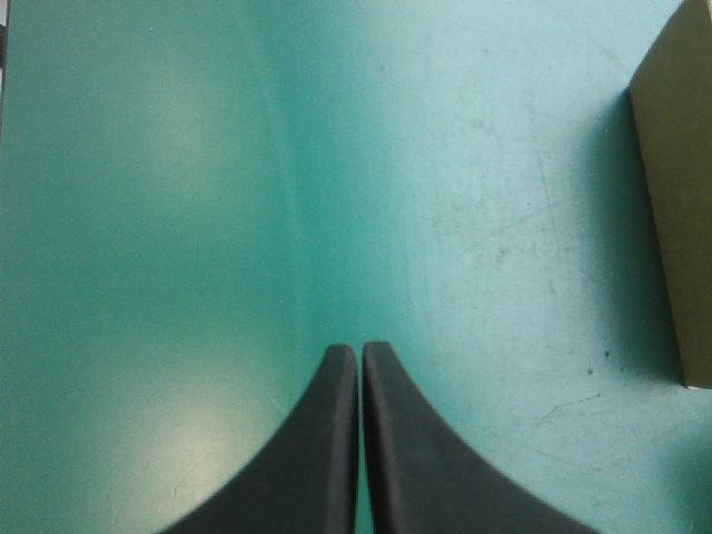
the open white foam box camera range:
Not in frame.
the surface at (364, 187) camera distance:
13 in.
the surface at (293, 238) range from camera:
13 in.
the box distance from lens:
11 in.
